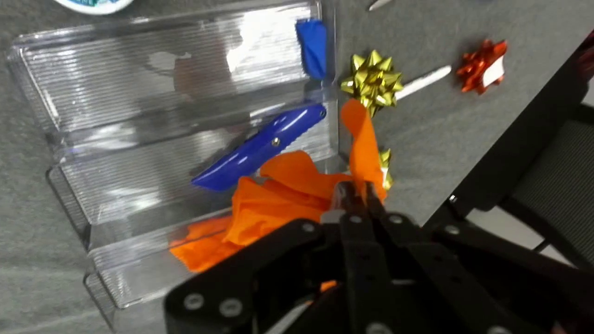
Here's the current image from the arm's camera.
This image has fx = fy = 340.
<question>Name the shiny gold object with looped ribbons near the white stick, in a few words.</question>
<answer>A gift bow</answer>
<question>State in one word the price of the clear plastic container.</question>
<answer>Unknown</answer>
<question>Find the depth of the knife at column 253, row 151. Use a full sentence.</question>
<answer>From where the picture was taken, the knife at column 253, row 151 is about 0.316 m away.</answer>
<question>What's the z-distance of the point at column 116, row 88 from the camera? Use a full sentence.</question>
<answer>Measured from the camera, the point at column 116, row 88 is 0.288 m away.</answer>
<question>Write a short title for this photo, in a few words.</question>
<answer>Robot gripper above a plastic organizer</answer>
